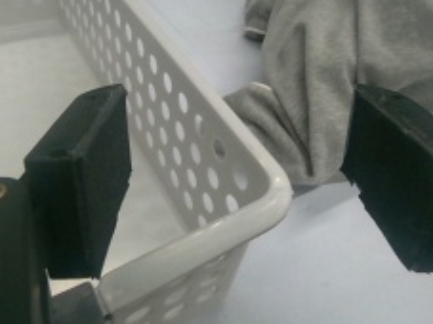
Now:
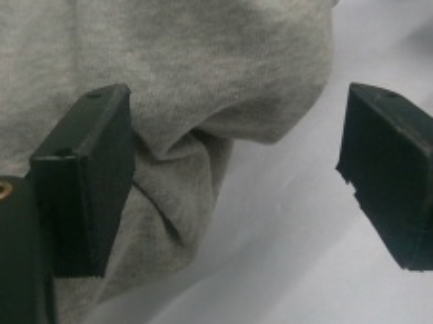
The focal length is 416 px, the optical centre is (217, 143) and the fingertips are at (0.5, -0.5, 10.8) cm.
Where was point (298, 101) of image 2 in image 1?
out of view
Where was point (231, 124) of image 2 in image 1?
[420, 92]
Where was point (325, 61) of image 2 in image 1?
out of view
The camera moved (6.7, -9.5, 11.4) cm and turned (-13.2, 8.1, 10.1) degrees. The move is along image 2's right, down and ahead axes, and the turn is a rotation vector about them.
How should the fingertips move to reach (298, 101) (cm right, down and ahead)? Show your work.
Same point in image 1: out of view, so can't triangulate
Depth ≈ 11.4 cm
Right of the camera = (x − centre x) × depth / focal length = (298 − 217) × 11.4 / 416 = 2.2 cm
Down from the camera = (y − centre y) × depth / focal length = (101 − 143) × 11.4 / 416 = -1.2 cm
From the fingertips = (right, down, depth) − fingertips = (2.2, -1.2, 11.4) − (0.5, -0.5, 10.8) = (1.7, -0.7, 0.6) cm
Would closing now pinch that exact spot? maybe
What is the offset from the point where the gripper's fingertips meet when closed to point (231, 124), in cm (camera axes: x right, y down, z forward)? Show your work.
Same point in image 1: (420, 92)
Lens distortion: small
Corrected for the turn = (420, 92) rotated by (13.2, -8.1, -10.1) degrees = (342, -35)
Parallax in y = -35 − 124 = -159 px
Pixels from centre = -35 − 143 = -178 px
Depth = (focal length × move down − pixels from centre × move ahead) / parallax = (416 × (-9.5) − (-178) × 11.4) / (-159) = (-3952 − (-2029.2)) / (-159) = -1922.8 / (-159) = 12.1 cm
Right of the camera = (x − centre x) × depth / focal length = (231 − 217) × 12.1 / 416 = 0.4 cm
Down from the camera = (y − centre y) × depth / focal length = (124 − 143) × 12.1 / 416 = -0.6 cm
From the fingertips = (right, down, depth) − fingertips = (0.4, -0.6, 12.1) − (0.5, -0.5, 10.8) = (-0.1, -0.1, 1.3) cm
Would closing now pinch that exact spot? maybe
